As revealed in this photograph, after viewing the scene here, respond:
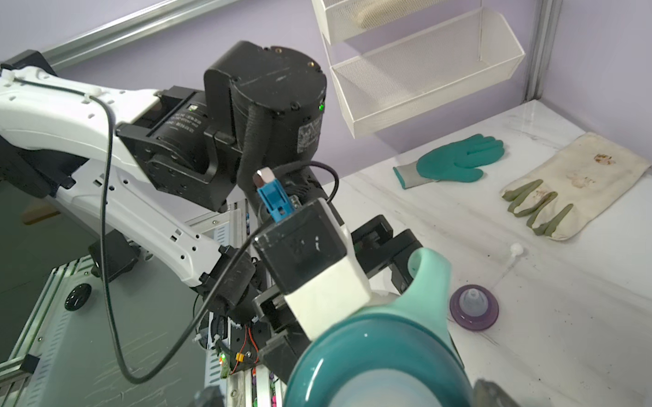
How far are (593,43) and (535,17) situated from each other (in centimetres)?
13.7

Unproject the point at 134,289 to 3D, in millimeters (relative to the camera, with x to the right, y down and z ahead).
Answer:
(-425, 182, 712)

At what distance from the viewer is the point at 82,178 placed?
1.248 feet

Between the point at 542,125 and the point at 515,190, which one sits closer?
the point at 515,190

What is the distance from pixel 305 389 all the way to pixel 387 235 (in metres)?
0.12

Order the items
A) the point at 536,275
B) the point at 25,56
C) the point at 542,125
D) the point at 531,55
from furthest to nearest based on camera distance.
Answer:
the point at 531,55, the point at 542,125, the point at 536,275, the point at 25,56

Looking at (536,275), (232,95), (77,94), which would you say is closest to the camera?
(232,95)

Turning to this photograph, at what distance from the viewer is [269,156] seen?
19.6cm

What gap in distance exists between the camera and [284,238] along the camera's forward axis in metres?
0.12

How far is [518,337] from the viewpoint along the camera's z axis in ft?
1.34

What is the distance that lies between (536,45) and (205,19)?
70.1cm

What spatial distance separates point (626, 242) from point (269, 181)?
58.6 centimetres

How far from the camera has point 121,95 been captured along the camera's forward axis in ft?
0.88

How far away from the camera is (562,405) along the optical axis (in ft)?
1.13

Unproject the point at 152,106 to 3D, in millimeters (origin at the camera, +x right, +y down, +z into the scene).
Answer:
(-130, -68, 249)

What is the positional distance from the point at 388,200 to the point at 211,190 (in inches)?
18.97

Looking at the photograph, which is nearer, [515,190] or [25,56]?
[25,56]

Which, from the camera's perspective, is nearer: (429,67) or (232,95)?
(232,95)

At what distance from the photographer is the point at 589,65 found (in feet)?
2.01

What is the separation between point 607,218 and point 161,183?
0.64 metres

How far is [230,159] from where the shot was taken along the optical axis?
0.23 m

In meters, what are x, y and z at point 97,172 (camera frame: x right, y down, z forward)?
(-0.269, -0.033, 0.390)

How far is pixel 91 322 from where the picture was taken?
0.68m
